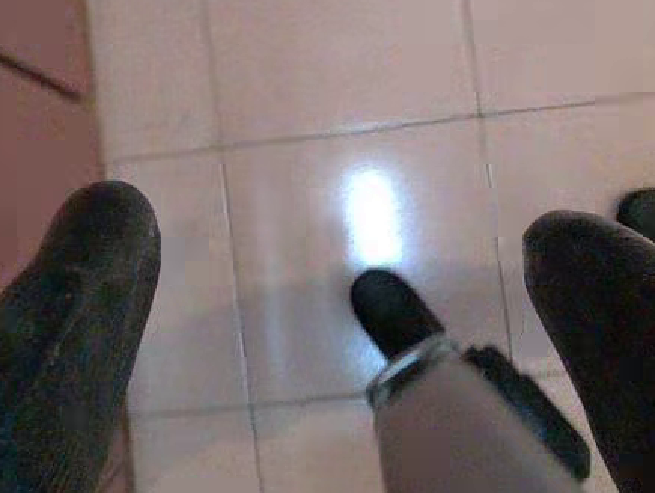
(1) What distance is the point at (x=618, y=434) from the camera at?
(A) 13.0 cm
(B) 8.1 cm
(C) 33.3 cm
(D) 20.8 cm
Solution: (B) 8.1 cm
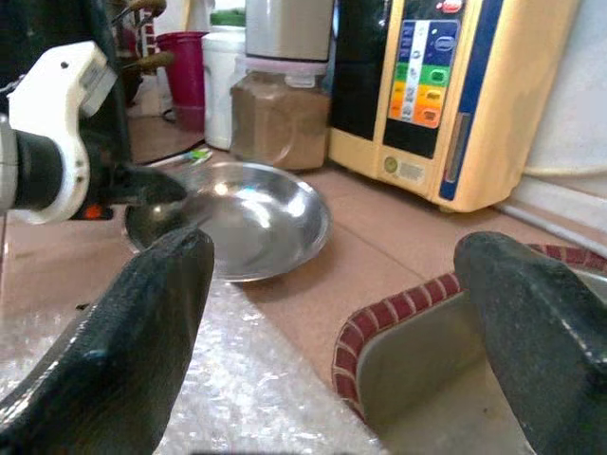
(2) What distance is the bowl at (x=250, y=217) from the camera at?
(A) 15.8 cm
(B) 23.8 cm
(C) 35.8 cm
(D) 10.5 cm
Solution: (C) 35.8 cm
